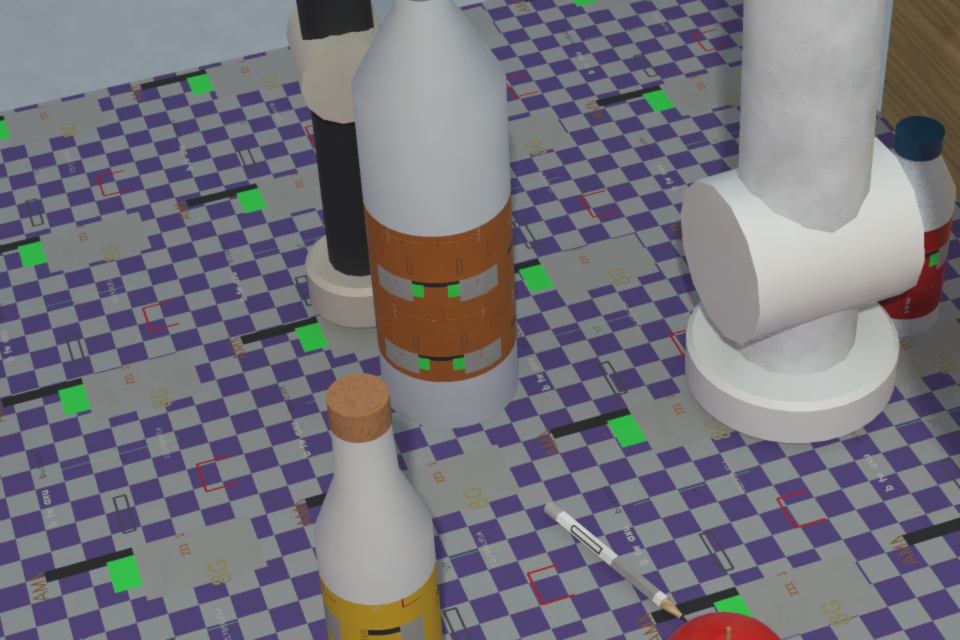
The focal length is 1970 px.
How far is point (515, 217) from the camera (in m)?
1.39
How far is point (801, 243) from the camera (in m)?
1.13
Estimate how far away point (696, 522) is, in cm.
116.7
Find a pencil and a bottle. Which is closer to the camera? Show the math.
Pencil: at (611, 559), depth: about 113.8 cm
Bottle: at (373, 527), depth: about 95.5 cm
Compare the depths: 95.5 < 113.8
Closer: bottle
